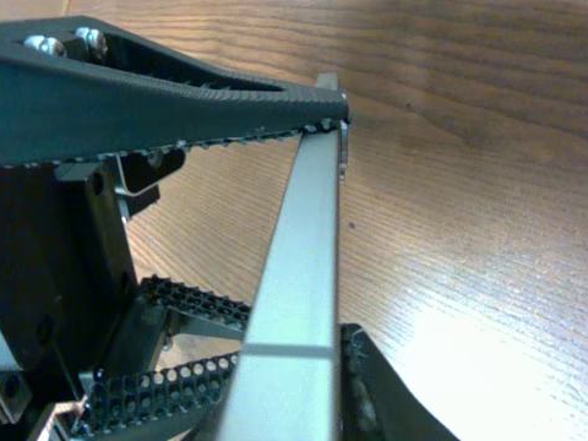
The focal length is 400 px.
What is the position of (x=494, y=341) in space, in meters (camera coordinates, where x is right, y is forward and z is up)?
(0.104, 0.206, -0.063)

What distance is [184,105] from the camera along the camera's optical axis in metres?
0.07

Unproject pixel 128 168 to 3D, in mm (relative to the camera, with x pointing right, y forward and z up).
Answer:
(-65, 156, 20)

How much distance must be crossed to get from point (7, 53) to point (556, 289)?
224mm

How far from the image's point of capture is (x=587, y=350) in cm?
18.2

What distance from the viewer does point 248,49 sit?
0.35 m

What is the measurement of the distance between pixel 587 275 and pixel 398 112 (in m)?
0.14

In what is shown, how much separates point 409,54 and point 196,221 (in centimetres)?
22.4

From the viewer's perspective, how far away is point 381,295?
247 millimetres

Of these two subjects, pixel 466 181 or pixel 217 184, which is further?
pixel 217 184

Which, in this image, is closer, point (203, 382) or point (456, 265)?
point (203, 382)

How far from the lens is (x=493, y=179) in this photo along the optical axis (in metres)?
0.22

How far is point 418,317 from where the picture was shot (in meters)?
0.23

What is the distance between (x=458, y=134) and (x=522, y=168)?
40 millimetres

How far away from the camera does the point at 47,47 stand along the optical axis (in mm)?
72

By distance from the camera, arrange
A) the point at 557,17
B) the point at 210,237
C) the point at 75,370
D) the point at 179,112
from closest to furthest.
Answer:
the point at 179,112 → the point at 75,370 → the point at 557,17 → the point at 210,237

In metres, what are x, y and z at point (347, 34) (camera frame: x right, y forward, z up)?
(0.039, 0.289, 0.136)

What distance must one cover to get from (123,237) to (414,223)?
0.547 ft

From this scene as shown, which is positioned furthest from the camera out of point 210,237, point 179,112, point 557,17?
point 210,237

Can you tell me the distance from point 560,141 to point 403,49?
0.372ft

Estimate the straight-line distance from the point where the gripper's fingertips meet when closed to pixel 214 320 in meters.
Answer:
0.06

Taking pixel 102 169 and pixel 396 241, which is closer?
pixel 102 169

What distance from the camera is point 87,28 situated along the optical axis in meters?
0.09

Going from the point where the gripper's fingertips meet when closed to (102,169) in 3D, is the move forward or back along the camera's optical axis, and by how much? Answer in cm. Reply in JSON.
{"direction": "forward", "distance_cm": 2.9}

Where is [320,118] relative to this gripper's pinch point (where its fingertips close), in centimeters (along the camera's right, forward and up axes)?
(0.6, -0.8, 5.7)

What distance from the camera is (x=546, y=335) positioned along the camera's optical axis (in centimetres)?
19.2

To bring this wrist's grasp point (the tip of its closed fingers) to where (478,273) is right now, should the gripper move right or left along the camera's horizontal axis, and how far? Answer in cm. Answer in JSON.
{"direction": "right", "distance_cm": 10.0}
